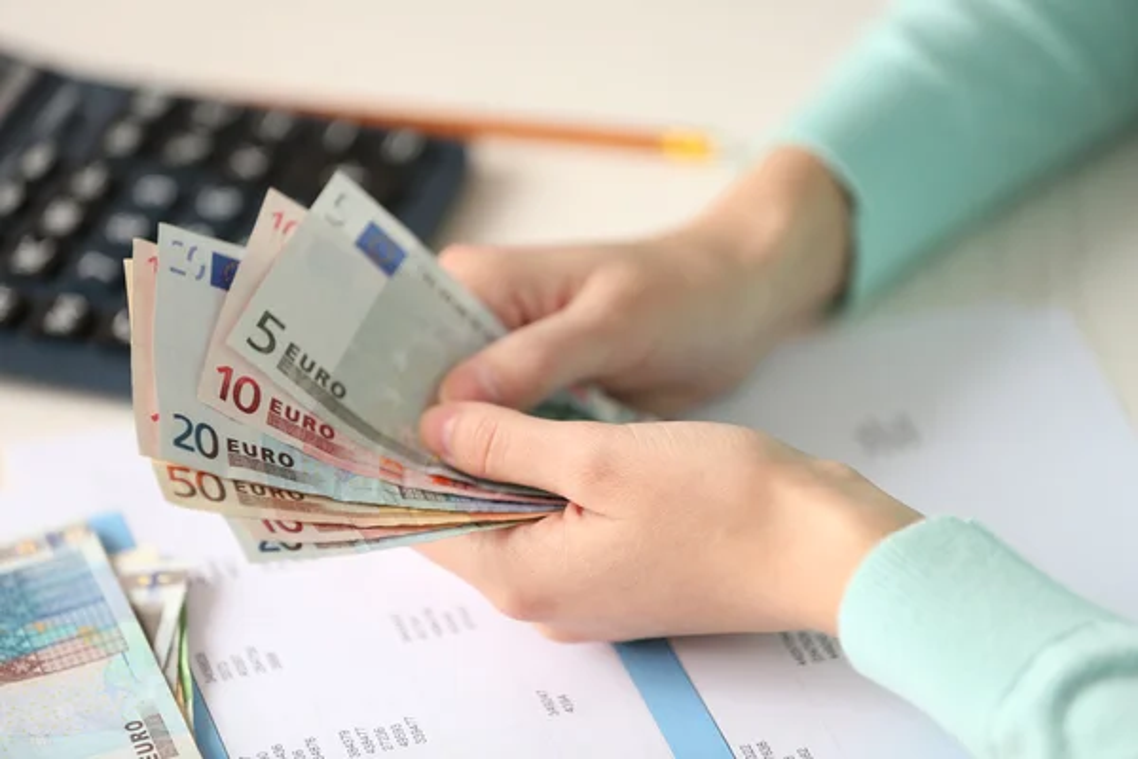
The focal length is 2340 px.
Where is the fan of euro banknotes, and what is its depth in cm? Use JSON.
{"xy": [315, 380], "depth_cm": 69.9}
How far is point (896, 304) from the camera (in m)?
0.83
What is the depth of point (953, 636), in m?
0.60
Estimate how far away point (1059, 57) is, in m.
0.87
